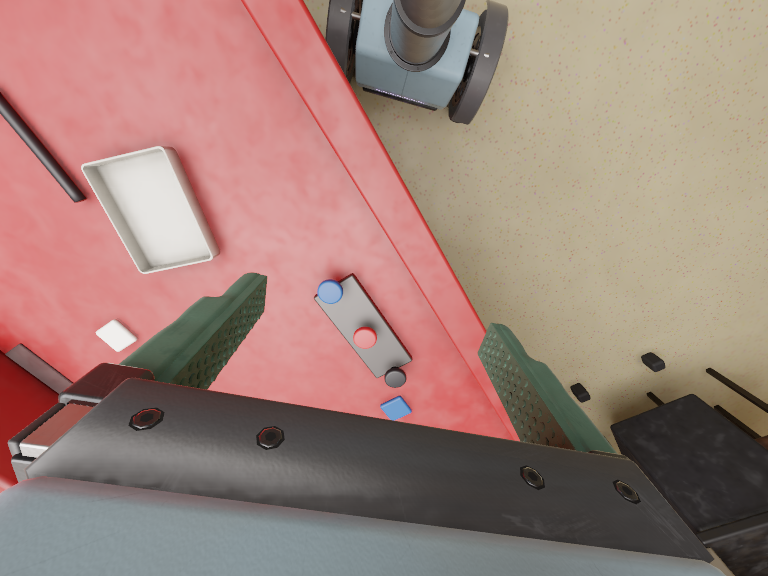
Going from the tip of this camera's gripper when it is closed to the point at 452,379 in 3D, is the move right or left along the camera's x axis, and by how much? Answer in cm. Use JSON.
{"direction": "right", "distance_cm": 13.6}

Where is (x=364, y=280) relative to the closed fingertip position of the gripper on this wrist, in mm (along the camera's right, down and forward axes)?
(-30, -27, 353)

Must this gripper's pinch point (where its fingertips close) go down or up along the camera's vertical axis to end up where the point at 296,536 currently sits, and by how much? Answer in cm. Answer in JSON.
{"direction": "down", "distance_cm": 1.9}

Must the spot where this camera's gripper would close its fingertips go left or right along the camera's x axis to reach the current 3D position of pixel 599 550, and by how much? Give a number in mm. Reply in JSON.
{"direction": "right", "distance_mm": 37}

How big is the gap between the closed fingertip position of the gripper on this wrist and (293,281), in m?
0.38

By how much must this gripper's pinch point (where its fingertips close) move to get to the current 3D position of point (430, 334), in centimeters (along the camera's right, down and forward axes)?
(8.7, 7.0, 39.8)

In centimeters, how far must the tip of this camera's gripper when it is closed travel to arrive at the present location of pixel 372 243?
33.9

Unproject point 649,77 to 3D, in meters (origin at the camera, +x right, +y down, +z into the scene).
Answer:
(1.108, -0.879, 1.267)

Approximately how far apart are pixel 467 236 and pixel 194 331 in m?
1.54

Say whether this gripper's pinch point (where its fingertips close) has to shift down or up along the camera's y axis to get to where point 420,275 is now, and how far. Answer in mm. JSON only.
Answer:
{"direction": "up", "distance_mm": 34}

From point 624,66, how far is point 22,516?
1851 millimetres

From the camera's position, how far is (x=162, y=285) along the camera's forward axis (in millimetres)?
504

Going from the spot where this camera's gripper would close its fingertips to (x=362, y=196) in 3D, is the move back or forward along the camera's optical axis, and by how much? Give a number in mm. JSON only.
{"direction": "forward", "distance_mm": 274}

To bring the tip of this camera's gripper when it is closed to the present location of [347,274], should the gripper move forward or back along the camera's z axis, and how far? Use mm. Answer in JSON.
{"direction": "forward", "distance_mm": 348}

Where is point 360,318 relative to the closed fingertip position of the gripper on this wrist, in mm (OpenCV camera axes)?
(-38, 38, 365)

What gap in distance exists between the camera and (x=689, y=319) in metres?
1.75

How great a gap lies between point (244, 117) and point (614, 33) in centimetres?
157.0

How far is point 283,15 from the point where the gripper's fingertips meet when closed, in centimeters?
38.9

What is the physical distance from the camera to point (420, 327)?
54.3 cm

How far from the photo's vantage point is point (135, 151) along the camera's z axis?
39.7cm
